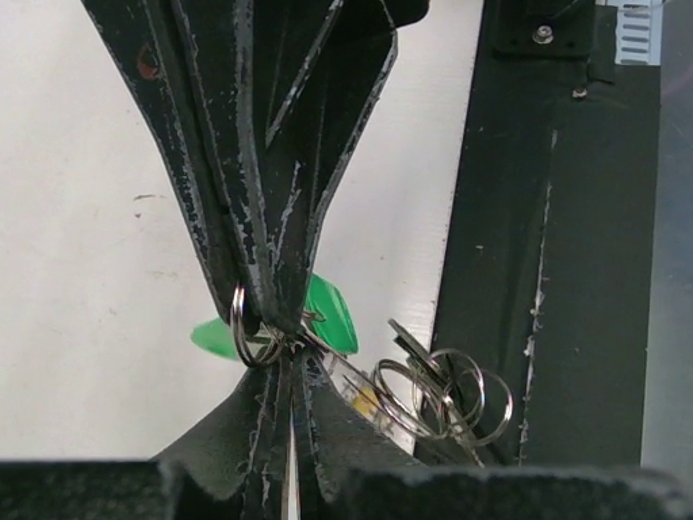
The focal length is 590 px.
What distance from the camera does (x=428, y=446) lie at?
0.36 metres

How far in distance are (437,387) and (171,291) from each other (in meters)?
0.20

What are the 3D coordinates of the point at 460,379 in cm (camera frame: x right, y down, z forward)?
(7.2, 7.7, 37.9)

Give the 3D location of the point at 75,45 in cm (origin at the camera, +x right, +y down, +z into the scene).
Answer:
(-24.3, -19.2, 51.4)

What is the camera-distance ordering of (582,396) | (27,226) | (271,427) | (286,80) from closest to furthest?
1. (271,427)
2. (286,80)
3. (582,396)
4. (27,226)

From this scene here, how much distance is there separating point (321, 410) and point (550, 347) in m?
0.32

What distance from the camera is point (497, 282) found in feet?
1.32

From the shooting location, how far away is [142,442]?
0.38 m

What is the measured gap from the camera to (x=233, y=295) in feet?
0.38

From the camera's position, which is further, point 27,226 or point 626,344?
point 27,226

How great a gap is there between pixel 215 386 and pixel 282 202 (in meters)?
0.29

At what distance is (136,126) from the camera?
47.4cm

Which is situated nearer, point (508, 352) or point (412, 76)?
point (508, 352)

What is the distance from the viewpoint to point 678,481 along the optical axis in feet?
1.14

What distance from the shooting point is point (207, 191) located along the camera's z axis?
10.9 cm

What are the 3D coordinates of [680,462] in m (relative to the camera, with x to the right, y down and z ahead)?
(0.194, 0.118, 0.352)

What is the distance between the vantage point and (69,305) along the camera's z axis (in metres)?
0.42

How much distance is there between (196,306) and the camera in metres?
0.41

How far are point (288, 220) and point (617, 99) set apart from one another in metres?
0.39

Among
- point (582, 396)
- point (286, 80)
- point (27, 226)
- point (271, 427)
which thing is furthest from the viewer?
point (27, 226)

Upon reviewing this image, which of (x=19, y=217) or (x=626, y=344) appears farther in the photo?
(x=19, y=217)

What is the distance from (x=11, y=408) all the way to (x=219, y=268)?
372 millimetres

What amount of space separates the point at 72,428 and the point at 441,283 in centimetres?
27.4
